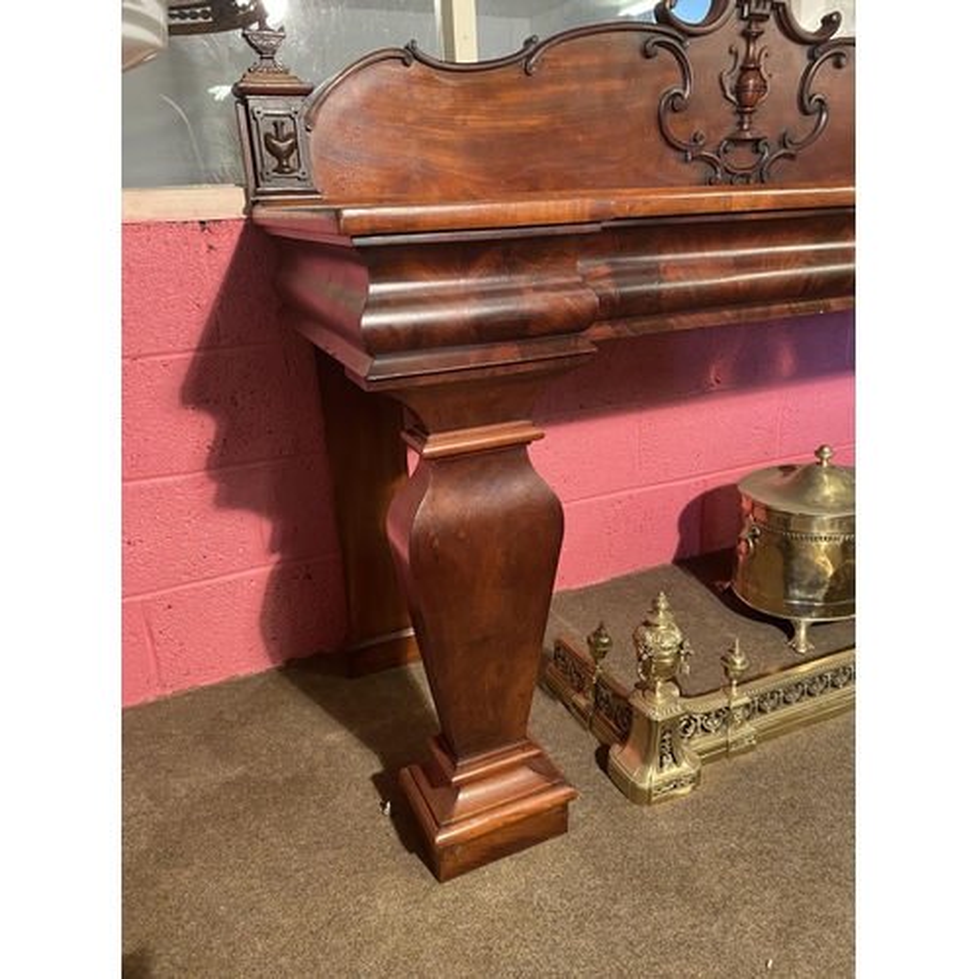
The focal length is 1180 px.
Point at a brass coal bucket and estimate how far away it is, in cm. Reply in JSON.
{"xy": [797, 543], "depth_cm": 235.1}
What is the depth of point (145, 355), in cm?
217.8
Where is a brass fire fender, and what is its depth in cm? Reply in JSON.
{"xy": [705, 713], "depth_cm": 209.8}
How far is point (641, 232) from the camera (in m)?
1.86
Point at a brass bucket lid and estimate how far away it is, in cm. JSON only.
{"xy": [805, 486], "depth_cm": 239.4}
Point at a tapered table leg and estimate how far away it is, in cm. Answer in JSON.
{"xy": [478, 617], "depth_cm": 178.4}
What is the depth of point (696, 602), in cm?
264.7
